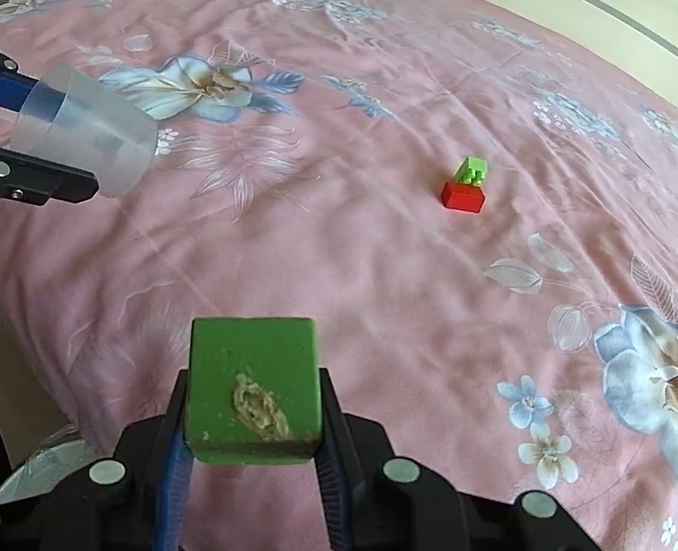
### Distance from camera to pixel (42, 138) minus distance to pixel (380, 453): what is it?
62 millimetres

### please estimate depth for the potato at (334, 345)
The camera can't see the potato from here.

### Say which is nearer to the lens: pixel (43, 55) or pixel (99, 143).
Pixel (99, 143)

### Where in the image do you see the cup, and how far from the camera (in millimetres)?
(83, 133), 161 millimetres

### Give a pixel on a green block, and its distance along the optical axis in millimetres.
(252, 391), 95 millimetres

